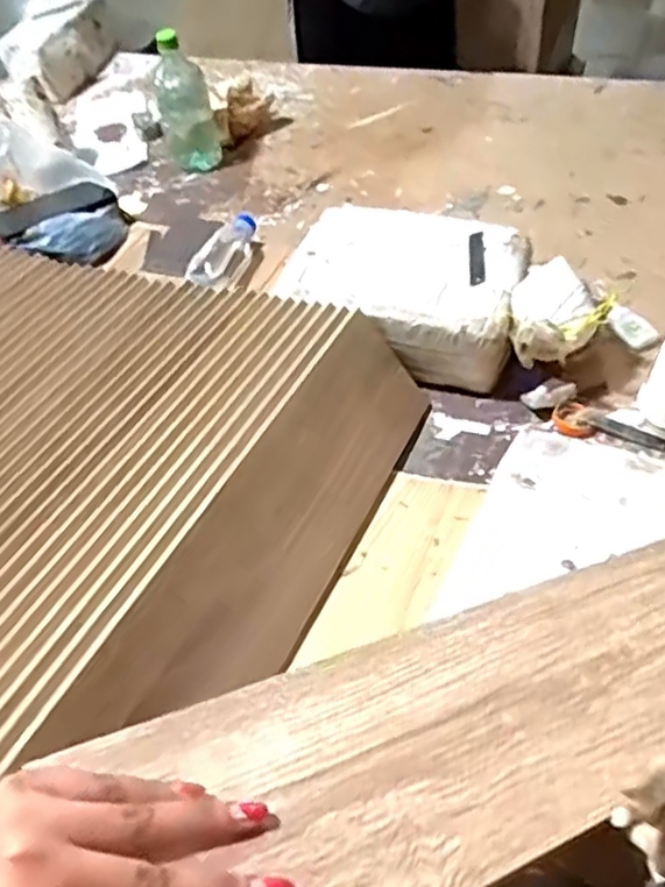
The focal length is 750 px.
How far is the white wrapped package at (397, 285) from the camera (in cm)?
88.9
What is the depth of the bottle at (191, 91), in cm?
117.2
